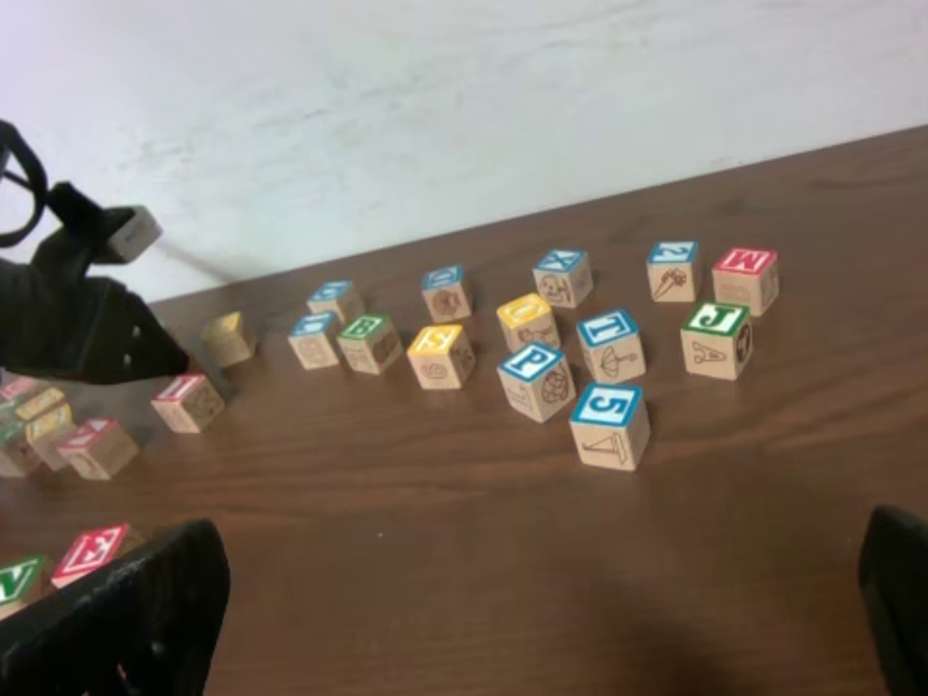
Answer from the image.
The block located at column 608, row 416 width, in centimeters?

roughly 3.9 cm

